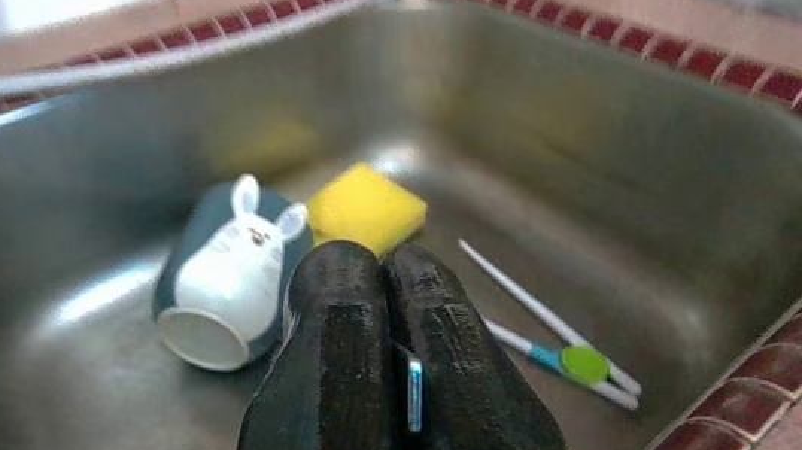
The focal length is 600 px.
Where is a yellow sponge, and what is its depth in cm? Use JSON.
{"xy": [362, 207], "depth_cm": 42.6}
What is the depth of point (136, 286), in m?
0.39
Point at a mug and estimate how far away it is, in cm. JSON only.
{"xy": [237, 255], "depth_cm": 33.0}
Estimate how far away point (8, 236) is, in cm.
32.7
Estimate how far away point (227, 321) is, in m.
0.32
